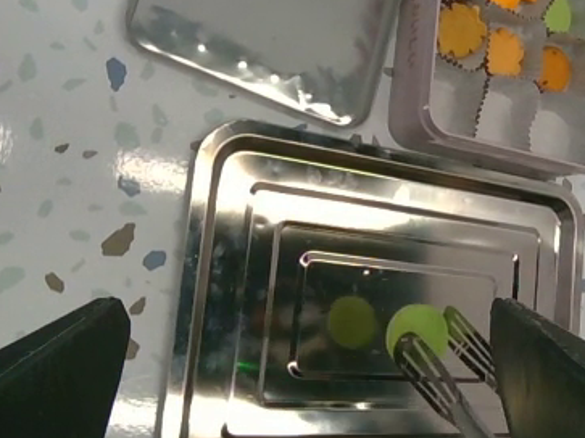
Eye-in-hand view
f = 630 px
Would a gripper entering from the left border of the photo reach the green cookie sooner than one entering from the right border? No.
The green cookie would end up on which side, right or left, if the picture were turned through 360°? Right.
If a claw at its widest opening fit the dimmer green disc with no room to spare, could it pick up the tin box @ (424, 26)? No.
Compared with the dimmer green disc, is the tin box @ (424, 26) the object that calls for a narrower grip from the robot hand? No.
